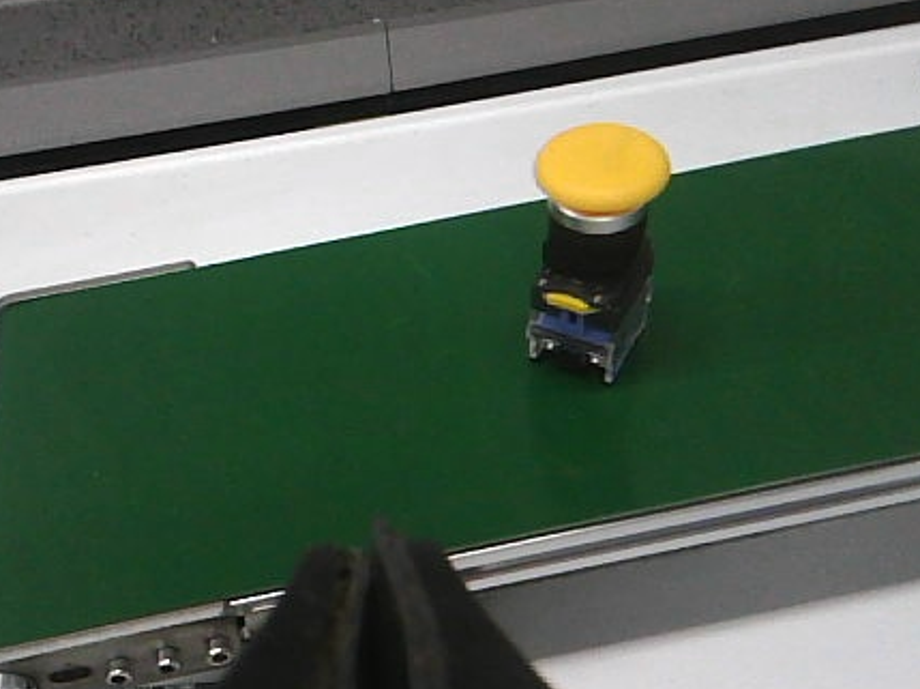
nearest pick (the yellow button @ <599, 170>, the green conveyor belt)	The yellow button
